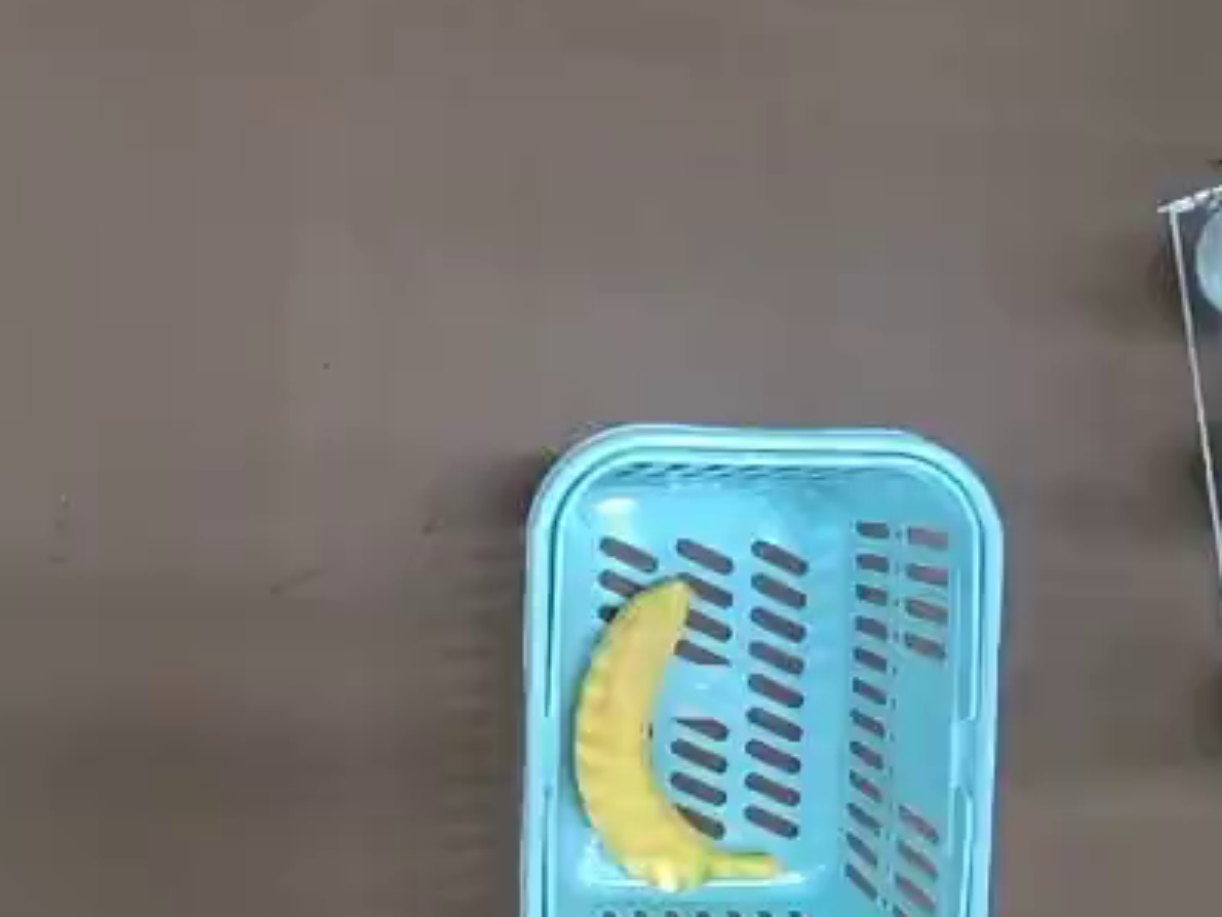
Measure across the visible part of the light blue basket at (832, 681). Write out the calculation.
True size ≈ 19.6 cm
Edge pixels: (527, 748), (992, 756)
Apparent size = sqrt((992 - 527)^2 + (756 - 748)^2) = 465 px
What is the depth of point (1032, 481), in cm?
65.7
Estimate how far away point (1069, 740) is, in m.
0.665
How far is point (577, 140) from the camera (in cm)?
63.4
